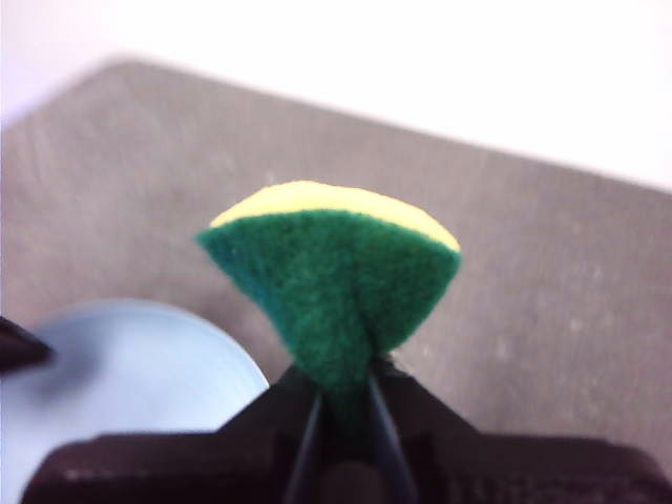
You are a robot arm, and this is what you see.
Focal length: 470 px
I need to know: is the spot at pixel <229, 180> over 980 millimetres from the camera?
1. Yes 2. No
2
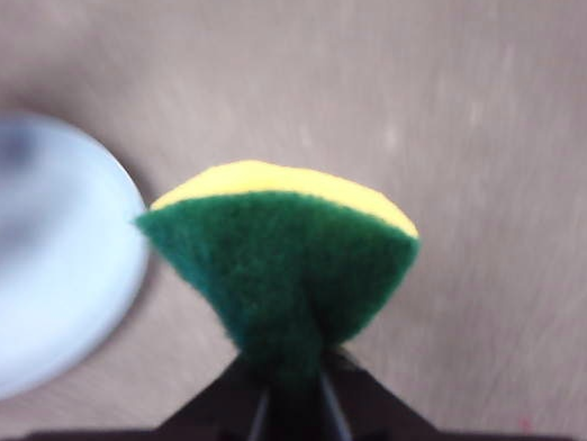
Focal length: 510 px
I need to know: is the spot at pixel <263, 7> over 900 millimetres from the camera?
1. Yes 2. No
2
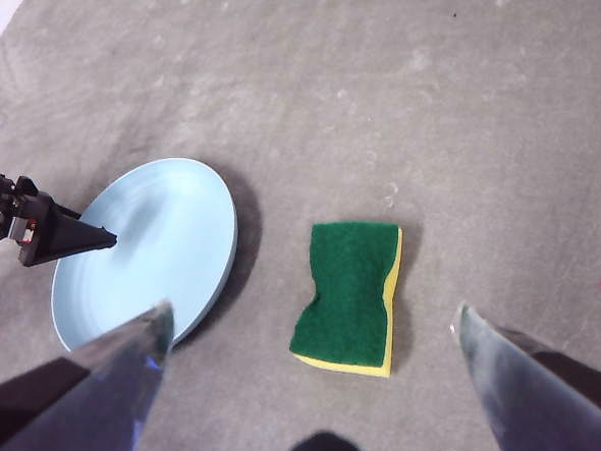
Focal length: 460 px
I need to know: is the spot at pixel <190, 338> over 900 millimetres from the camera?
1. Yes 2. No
2
